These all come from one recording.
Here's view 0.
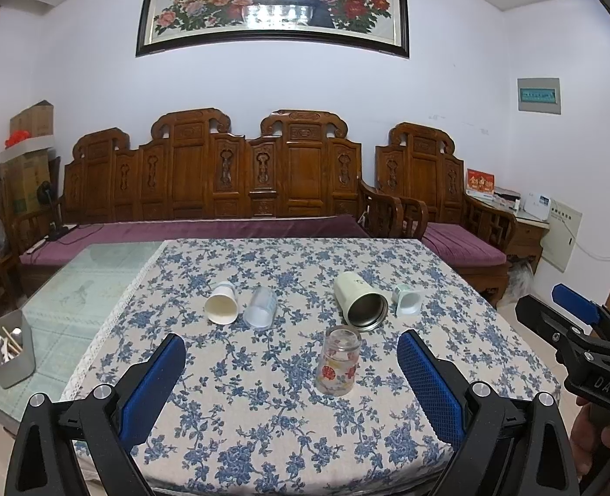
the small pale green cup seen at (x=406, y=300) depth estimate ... 0.6 m
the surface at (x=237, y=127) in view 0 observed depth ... 1.5 m
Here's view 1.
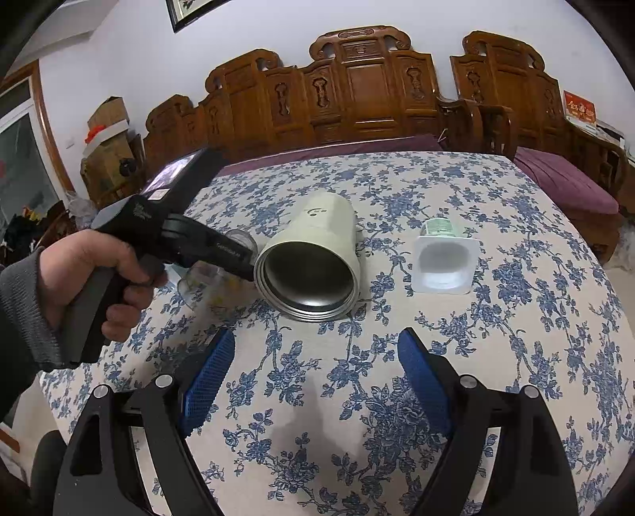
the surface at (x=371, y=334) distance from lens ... 0.2 m
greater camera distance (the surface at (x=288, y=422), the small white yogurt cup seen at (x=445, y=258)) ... the small white yogurt cup seen at (x=445, y=258)
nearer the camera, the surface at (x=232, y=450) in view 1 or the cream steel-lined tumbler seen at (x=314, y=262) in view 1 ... the surface at (x=232, y=450) in view 1
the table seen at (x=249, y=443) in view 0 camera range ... 0.3 m
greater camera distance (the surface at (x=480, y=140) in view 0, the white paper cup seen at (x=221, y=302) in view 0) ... the surface at (x=480, y=140) in view 0
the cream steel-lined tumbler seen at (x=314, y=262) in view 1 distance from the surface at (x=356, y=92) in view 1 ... 1.2 m
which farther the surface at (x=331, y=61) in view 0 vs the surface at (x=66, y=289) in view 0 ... the surface at (x=331, y=61) in view 0
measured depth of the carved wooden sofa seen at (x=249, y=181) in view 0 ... 1.5 m
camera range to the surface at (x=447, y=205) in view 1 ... 0.3 m
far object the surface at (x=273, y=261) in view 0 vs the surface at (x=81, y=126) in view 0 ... the surface at (x=81, y=126) in view 0
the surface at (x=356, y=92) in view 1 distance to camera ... 1.0 m
